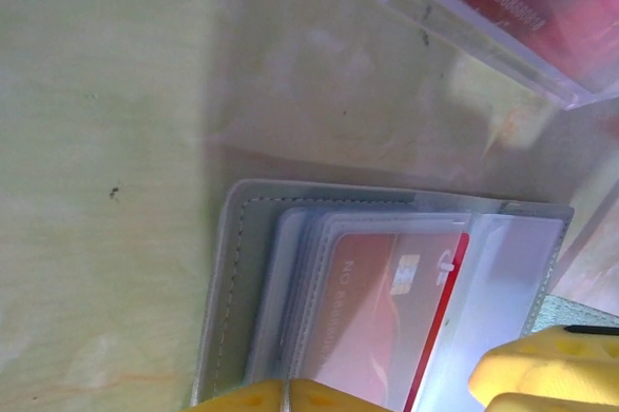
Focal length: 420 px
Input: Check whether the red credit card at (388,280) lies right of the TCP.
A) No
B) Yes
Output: B
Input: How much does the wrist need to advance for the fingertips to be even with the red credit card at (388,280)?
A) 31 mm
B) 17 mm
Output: B
